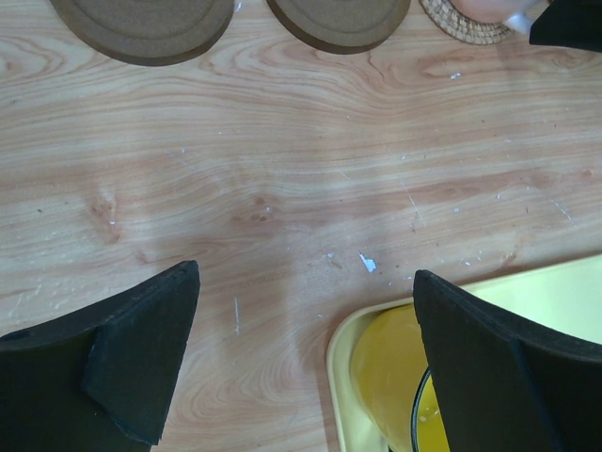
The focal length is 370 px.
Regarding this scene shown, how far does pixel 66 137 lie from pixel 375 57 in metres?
0.208

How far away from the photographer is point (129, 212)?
0.216m

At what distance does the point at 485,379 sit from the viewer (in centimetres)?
8.8

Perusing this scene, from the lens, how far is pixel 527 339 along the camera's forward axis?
7.8 cm

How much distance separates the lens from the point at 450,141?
10.75 inches

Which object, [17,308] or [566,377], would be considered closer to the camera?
[566,377]

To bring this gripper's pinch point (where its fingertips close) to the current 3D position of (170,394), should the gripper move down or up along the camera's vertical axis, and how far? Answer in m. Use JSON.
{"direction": "down", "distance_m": 0.036}

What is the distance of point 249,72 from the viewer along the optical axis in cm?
23.9

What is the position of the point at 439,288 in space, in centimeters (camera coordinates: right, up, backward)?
(4.4, -1.9, -12.0)

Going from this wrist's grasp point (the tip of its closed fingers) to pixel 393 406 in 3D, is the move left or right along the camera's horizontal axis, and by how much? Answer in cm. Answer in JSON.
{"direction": "right", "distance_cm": 4.2}

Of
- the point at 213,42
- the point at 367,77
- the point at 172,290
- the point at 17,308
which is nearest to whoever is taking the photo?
the point at 172,290

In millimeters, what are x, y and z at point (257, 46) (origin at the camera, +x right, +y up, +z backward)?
(-33, 120, -241)

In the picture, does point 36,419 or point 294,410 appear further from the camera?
point 294,410

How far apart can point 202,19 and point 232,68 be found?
3.2 cm

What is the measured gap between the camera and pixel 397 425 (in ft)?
0.554

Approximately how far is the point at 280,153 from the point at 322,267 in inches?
3.15

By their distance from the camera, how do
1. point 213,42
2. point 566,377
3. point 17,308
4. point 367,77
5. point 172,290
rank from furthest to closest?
point 367,77 > point 213,42 > point 17,308 > point 172,290 > point 566,377

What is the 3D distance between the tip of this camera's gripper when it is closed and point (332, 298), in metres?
0.099

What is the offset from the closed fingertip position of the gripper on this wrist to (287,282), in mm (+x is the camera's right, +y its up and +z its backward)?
(-12, -16, -87)

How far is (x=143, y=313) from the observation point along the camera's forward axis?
99 millimetres

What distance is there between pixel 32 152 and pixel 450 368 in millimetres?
236

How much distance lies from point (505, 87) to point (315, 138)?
0.546 feet

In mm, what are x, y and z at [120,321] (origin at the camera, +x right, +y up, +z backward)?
(-45, -22, -88)

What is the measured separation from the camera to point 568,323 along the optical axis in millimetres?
286

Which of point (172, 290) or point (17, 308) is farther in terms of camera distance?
point (17, 308)

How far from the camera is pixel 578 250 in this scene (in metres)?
0.297

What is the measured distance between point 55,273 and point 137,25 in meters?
0.151
